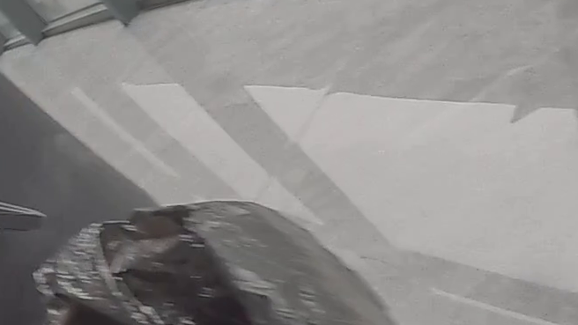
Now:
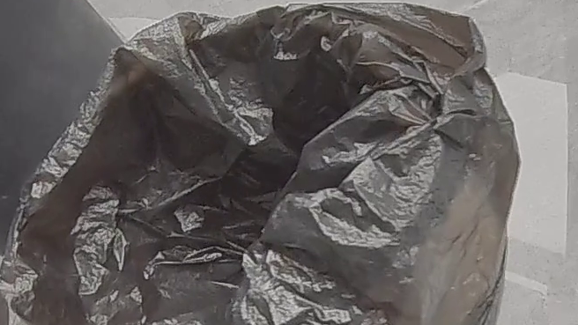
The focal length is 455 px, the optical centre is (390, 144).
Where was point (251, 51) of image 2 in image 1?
[190, 274]
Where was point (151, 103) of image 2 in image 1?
[112, 313]
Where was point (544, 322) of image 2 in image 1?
out of view
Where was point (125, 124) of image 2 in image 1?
out of view
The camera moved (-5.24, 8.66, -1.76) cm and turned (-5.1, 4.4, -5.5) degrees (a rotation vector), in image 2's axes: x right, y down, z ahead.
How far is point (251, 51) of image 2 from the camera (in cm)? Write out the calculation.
In image 1: (190, 274)
Lens distortion: too large to triangulate
Depth by eye ≈ 23.5 cm
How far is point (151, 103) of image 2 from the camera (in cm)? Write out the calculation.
In image 1: (112, 313)
Lens distortion: too large to triangulate
Depth by eye ≈ 24.9 cm
